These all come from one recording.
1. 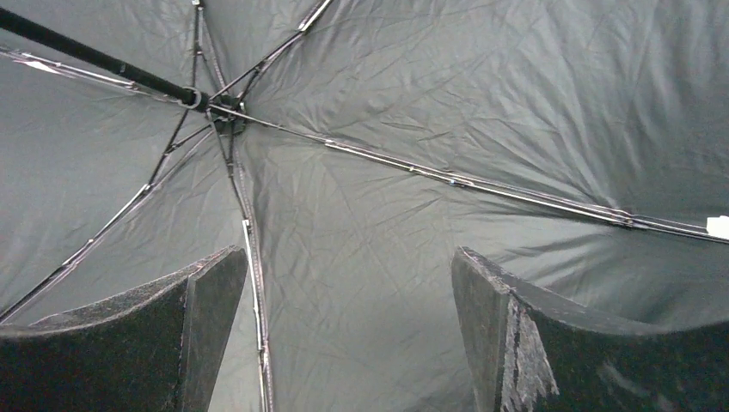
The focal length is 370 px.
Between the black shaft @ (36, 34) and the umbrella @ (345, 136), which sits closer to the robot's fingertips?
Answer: The black shaft.
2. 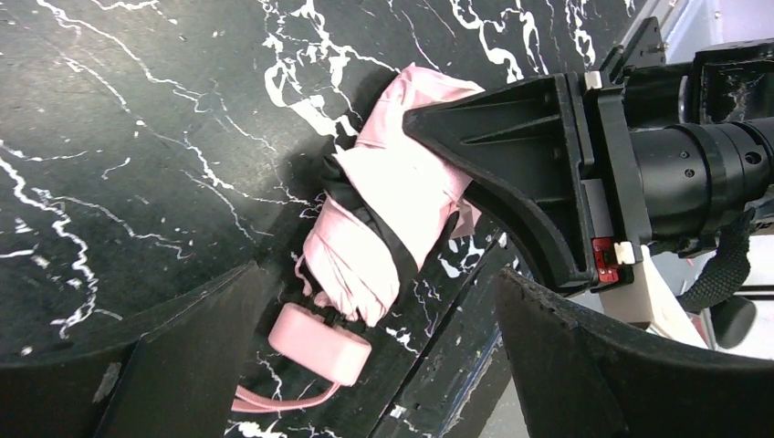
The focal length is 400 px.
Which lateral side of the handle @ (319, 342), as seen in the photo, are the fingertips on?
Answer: Right.
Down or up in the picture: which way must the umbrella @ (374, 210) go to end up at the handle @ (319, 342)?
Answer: Down.
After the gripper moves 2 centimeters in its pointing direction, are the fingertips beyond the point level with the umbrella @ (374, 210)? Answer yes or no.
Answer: No.
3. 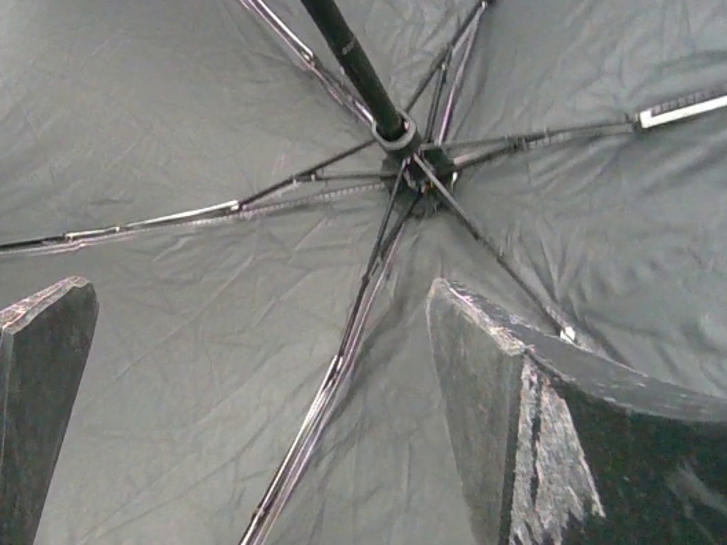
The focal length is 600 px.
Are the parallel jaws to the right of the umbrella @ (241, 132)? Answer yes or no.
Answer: Yes.
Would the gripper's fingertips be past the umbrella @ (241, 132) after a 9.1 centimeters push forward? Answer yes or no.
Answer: No.
